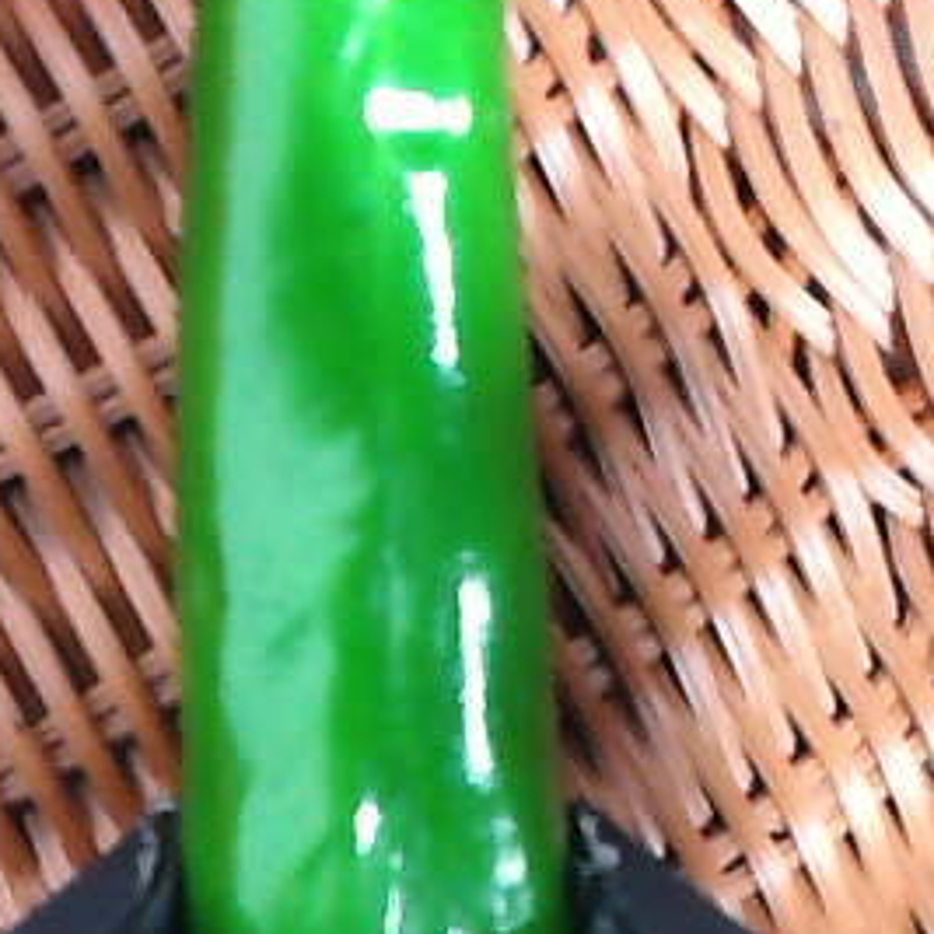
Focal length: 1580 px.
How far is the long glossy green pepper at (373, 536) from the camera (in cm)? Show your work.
Real size ≈ 2.5 cm
Endpoints: (181, 543), (541, 531)
Size in pixels = √((541 - 181)² + (543 - 531)²) = 360 px
Distance = focal length × real size / size in pixels = 1580 × 2.5 / 360 = 11.0 cm
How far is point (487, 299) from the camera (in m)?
0.107
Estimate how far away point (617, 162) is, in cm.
14.1
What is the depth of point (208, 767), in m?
0.109
